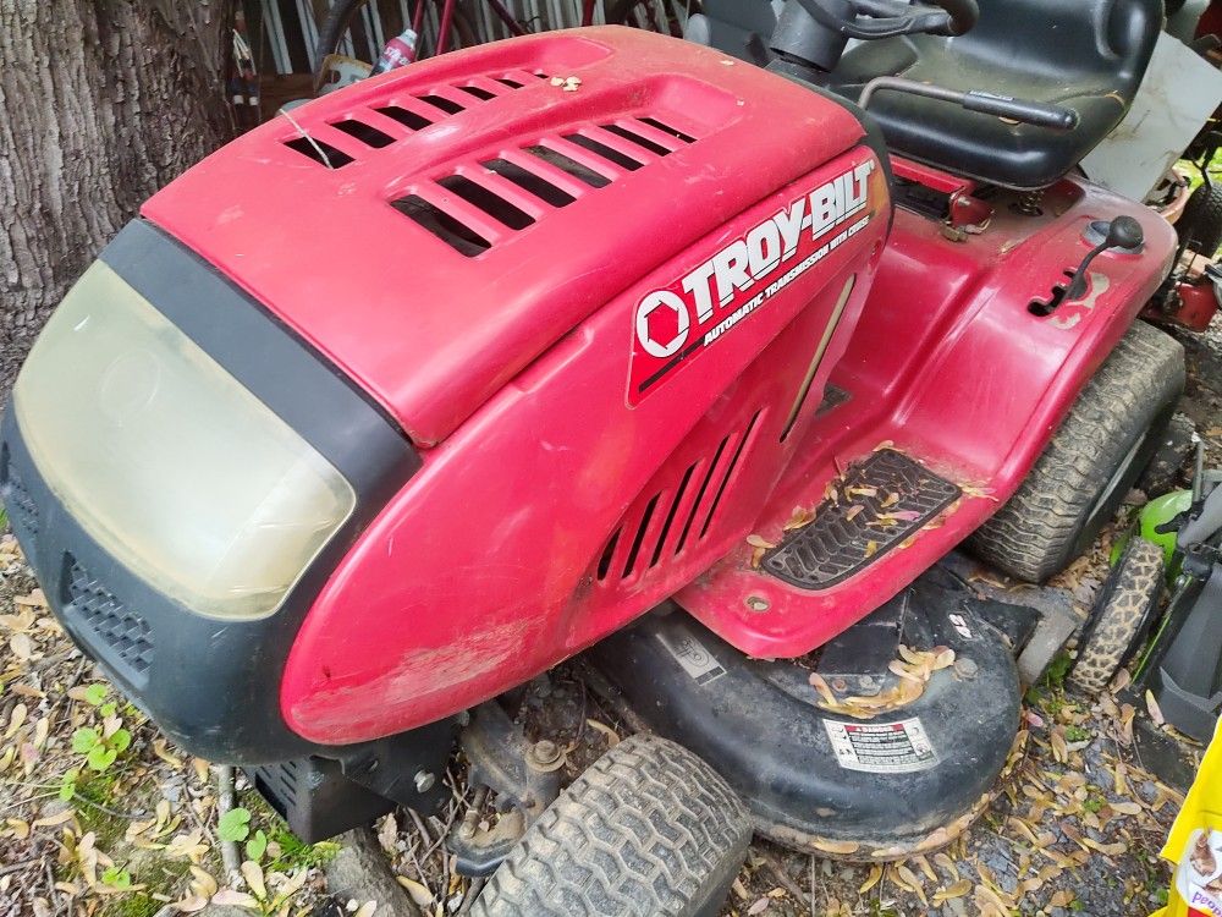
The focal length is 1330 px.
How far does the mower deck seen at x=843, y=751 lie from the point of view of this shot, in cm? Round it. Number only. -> 153
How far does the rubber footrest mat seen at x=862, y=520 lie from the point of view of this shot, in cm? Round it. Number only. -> 168
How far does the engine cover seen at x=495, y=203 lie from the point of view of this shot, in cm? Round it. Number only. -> 127
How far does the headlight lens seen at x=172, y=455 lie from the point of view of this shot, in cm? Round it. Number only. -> 113
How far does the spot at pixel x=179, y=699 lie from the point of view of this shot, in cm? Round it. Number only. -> 111
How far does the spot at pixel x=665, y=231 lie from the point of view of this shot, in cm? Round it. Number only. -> 122
